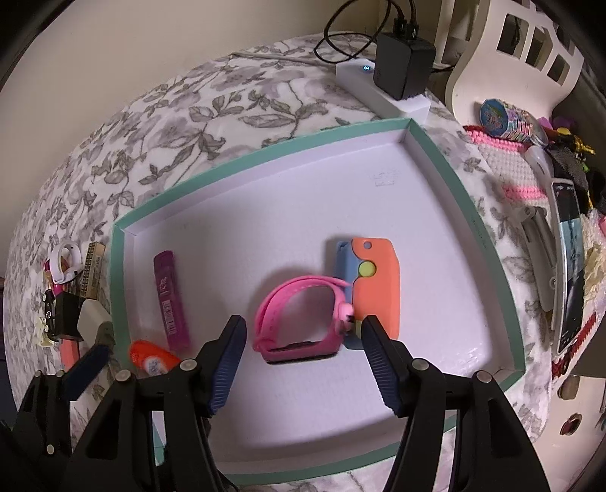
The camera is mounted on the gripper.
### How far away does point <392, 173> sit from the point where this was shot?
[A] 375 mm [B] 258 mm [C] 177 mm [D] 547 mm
[C]

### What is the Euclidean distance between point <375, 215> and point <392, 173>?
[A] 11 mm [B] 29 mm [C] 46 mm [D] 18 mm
[C]

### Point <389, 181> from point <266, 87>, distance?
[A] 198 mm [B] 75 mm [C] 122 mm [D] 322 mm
[A]

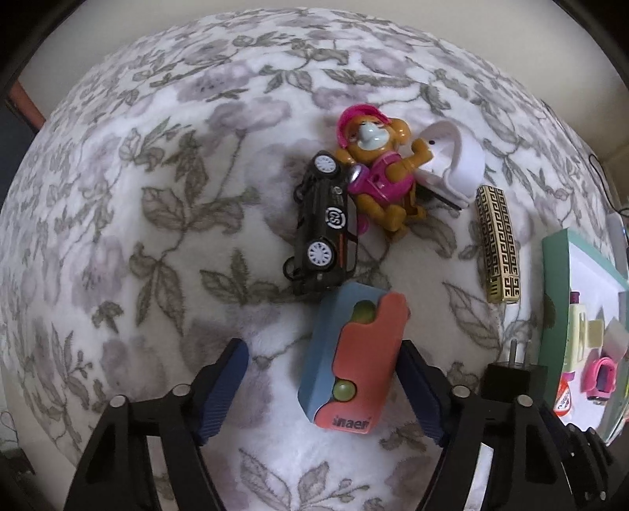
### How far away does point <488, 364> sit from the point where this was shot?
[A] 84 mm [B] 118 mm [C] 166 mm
[B]

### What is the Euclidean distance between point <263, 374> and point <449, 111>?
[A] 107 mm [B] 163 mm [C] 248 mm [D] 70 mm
[C]

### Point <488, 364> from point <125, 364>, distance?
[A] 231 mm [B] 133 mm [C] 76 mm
[A]

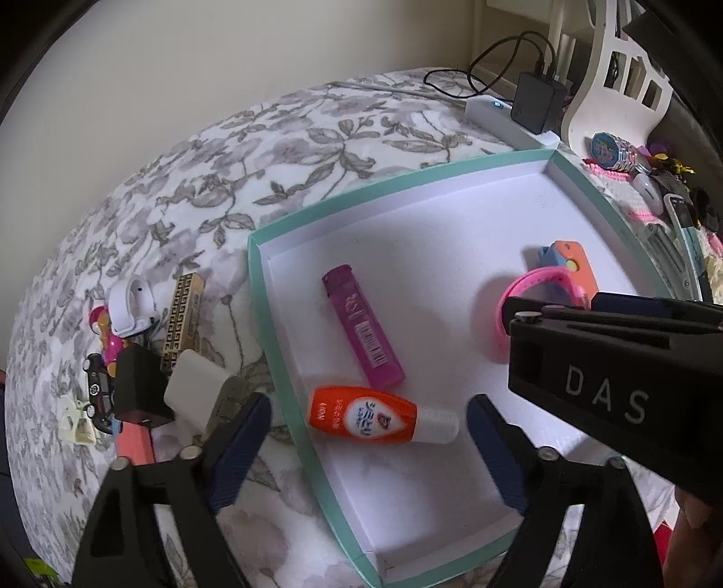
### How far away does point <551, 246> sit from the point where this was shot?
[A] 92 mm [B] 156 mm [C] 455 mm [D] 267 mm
[B]

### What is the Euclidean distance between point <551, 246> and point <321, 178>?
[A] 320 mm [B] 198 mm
[B]

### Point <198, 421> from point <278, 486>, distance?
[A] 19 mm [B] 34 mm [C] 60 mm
[C]

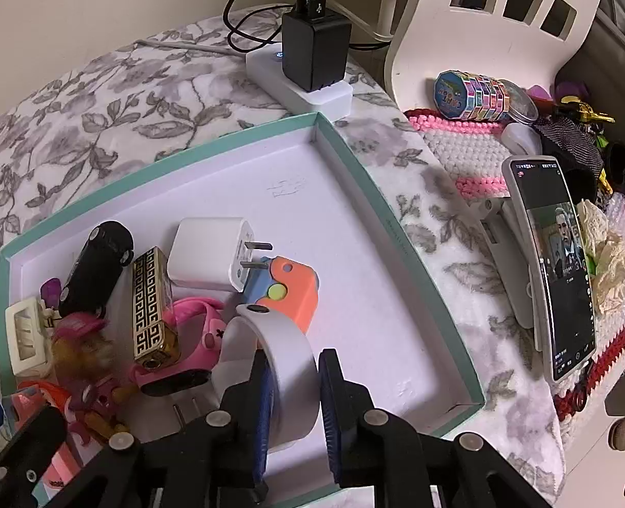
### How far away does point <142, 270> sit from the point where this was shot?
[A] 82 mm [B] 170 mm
[B]

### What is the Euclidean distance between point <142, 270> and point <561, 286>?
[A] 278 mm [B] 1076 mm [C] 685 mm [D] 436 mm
[A]

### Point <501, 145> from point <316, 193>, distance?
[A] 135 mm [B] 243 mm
[B]

